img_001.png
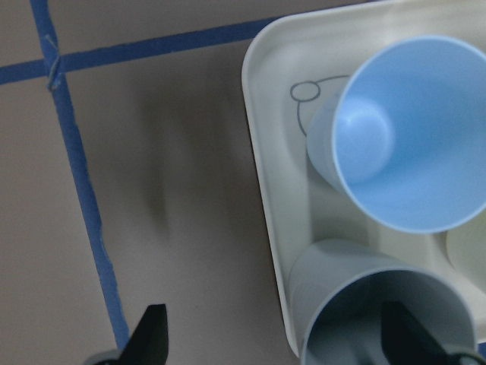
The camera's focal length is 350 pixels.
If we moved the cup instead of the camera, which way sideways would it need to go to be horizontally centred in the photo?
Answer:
left
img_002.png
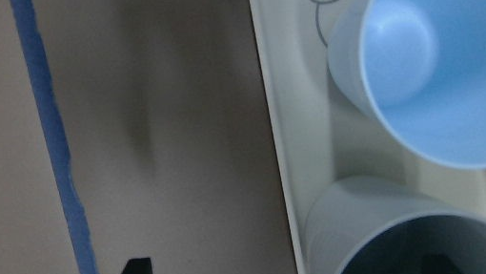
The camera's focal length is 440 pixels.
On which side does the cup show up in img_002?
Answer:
right
